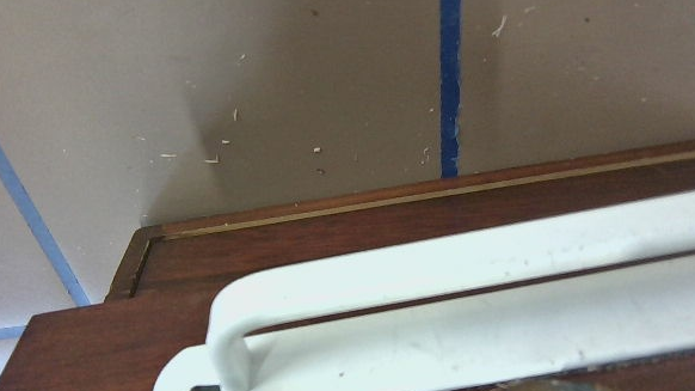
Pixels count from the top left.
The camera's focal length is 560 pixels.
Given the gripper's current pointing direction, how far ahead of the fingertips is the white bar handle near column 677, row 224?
0.8 inches from the fingertips.

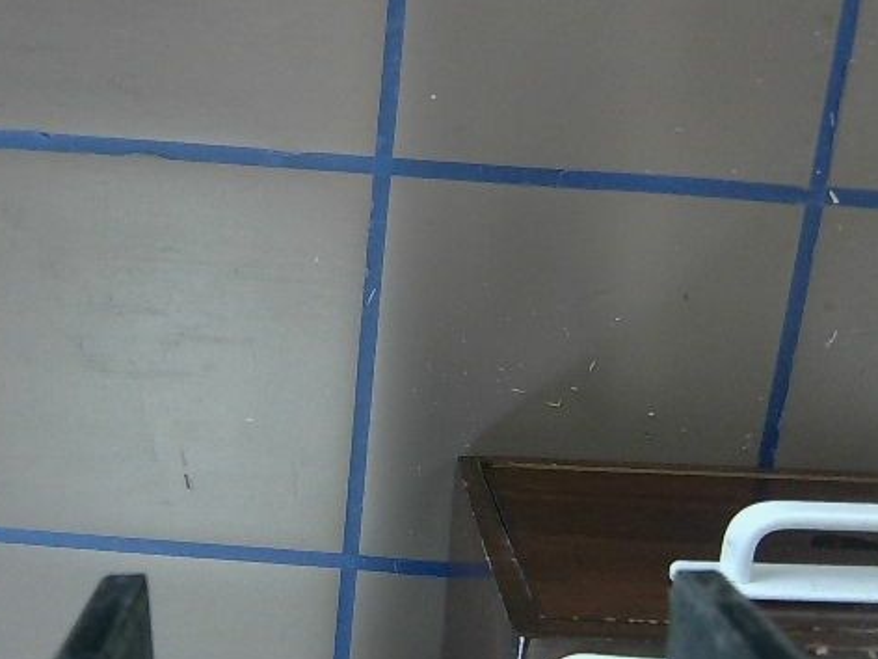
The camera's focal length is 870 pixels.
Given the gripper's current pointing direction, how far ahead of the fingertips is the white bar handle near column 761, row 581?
7.1 inches from the fingertips.

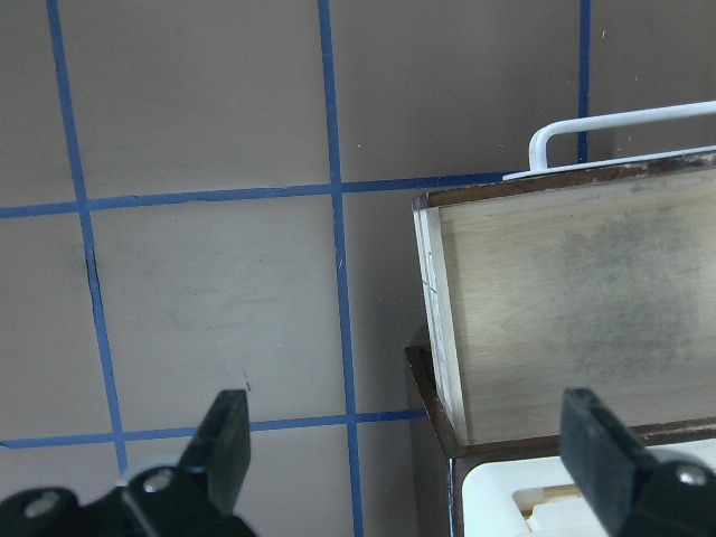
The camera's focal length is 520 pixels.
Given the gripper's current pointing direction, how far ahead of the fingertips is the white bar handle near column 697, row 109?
8.8 inches from the fingertips.

